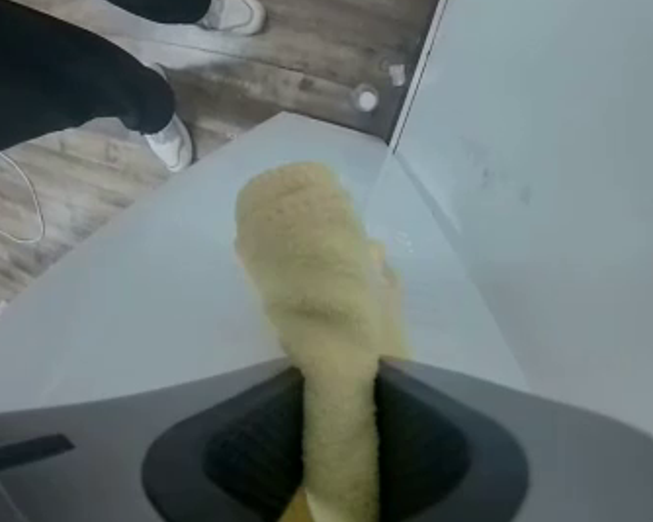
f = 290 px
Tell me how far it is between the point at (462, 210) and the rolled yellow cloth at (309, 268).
Best guess: 26.3 cm.
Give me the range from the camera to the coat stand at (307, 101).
I don't see any coat stand in this image.
